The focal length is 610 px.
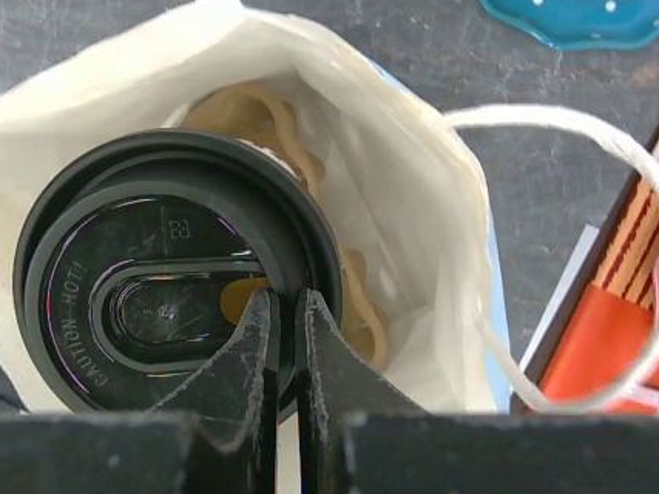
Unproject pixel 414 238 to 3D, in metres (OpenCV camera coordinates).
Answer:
(0.060, -0.006, 0.436)

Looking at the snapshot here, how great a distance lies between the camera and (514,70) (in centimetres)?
43.4

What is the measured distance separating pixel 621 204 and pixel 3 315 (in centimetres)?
40.3

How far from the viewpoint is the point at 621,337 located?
44.6cm

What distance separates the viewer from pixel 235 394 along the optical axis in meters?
0.084

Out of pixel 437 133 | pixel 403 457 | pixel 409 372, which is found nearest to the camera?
pixel 403 457

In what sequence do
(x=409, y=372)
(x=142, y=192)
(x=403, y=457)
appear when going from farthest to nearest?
(x=409, y=372) → (x=142, y=192) → (x=403, y=457)

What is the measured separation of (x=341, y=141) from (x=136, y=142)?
0.293 metres

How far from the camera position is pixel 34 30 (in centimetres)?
45.6

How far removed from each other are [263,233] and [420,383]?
0.729 ft

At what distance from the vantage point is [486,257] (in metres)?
0.196

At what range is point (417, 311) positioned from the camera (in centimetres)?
44.1

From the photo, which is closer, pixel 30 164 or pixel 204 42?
pixel 204 42

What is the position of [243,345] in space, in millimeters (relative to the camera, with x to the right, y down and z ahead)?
(-15, 17, 106)

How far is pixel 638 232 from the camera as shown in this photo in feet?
1.426

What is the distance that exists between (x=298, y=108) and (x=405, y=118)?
234 mm

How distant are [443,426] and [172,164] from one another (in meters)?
0.126

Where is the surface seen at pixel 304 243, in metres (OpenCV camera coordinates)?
(-0.006, -0.001, 0.154)

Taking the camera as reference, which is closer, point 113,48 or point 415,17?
point 113,48

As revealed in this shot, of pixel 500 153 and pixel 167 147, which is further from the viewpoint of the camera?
pixel 500 153

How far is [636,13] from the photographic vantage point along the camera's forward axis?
1.353 feet

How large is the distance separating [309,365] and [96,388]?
0.082 meters

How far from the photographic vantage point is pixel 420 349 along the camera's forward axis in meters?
0.385
